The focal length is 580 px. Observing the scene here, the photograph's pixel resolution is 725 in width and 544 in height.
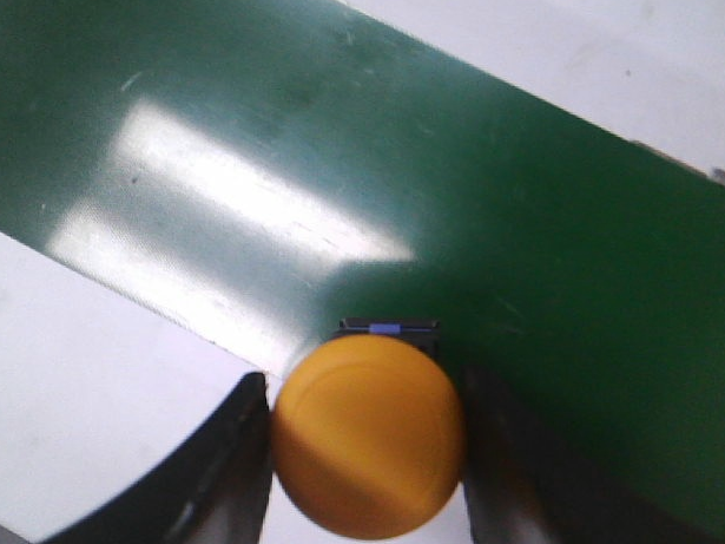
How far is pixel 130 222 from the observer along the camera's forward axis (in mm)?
237

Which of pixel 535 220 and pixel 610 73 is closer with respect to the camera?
pixel 535 220

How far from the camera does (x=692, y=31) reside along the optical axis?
11.73 inches

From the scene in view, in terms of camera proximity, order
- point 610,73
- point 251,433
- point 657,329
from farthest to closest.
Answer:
point 610,73
point 657,329
point 251,433

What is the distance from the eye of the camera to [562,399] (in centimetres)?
22.9

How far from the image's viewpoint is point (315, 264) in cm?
23.4

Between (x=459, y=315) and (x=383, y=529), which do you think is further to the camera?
(x=459, y=315)

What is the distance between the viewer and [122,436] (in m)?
0.308

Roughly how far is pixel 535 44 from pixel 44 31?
0.755 feet

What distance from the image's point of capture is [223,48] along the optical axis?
23.5 cm

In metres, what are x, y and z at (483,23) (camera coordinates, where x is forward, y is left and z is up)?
(0.301, -0.063, 0.129)

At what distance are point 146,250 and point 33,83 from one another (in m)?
0.084

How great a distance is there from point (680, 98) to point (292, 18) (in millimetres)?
202

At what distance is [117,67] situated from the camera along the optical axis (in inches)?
9.35

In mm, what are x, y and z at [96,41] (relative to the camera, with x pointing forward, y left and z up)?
(238, 109, 94)

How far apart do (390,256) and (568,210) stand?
72 mm

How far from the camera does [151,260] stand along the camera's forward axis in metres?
0.236

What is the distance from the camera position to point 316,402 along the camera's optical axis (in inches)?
4.03

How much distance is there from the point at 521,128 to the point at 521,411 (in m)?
0.161

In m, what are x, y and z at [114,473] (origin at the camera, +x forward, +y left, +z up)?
(0.308, 0.129, -0.105)

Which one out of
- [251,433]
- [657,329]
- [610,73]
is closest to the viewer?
[251,433]

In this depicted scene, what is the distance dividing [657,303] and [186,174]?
193mm
